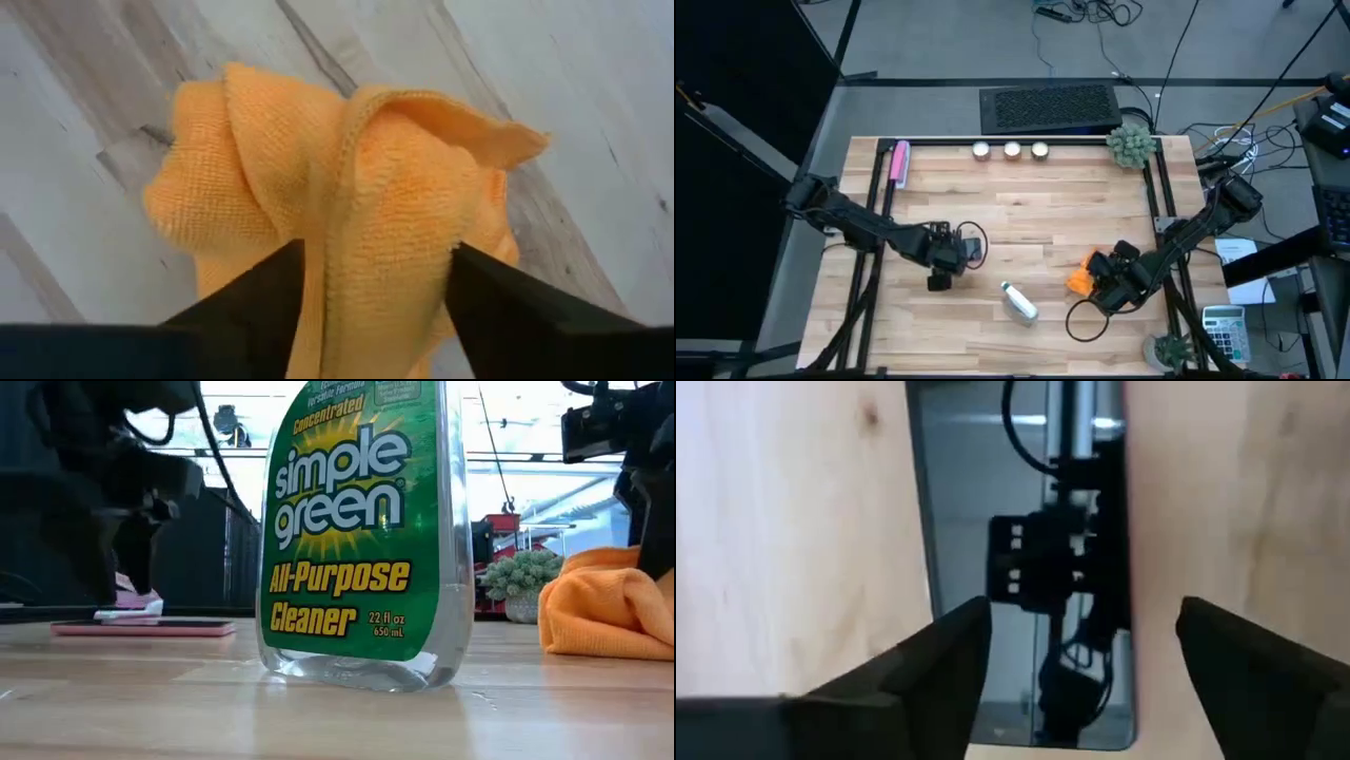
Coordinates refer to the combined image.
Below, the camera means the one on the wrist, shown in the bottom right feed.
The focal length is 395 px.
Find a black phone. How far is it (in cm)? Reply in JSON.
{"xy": [1023, 505], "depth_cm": 13.7}
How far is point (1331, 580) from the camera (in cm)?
12.6
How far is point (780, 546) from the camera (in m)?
0.159
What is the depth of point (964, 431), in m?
0.136
